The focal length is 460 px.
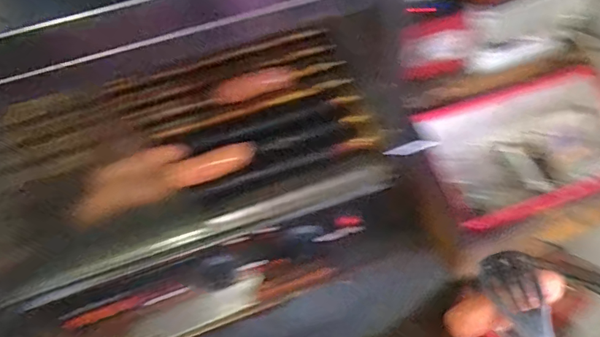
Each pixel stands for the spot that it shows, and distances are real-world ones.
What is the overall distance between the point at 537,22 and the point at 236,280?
0.550 meters

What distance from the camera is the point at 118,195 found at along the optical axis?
1.844ft

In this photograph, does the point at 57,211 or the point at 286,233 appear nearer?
the point at 57,211

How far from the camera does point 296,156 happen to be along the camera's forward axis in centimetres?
61.4

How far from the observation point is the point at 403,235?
736 mm

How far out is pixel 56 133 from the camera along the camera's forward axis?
659 millimetres

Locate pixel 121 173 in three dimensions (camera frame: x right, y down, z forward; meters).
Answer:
(-0.202, 0.007, 0.575)

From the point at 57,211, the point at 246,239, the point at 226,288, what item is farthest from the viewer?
the point at 226,288

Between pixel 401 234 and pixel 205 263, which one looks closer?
pixel 205 263

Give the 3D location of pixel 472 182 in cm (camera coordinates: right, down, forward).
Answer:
(27.3, 2.2, 70.5)

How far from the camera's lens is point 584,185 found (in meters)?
0.585

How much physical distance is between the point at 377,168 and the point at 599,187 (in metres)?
0.297

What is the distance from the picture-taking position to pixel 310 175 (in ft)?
2.065

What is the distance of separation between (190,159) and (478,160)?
0.429m

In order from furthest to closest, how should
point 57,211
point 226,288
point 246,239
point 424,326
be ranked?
point 424,326 → point 226,288 → point 246,239 → point 57,211

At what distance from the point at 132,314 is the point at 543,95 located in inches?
27.31

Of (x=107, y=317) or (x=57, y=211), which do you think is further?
(x=107, y=317)

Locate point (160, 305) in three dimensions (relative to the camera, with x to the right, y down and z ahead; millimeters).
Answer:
(-193, 194, 680)

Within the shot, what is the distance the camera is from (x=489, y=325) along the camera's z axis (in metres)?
0.344

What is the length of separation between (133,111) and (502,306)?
0.536m

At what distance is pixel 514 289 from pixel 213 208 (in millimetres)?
403

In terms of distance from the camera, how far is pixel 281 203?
0.582 metres

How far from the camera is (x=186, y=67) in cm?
67.1
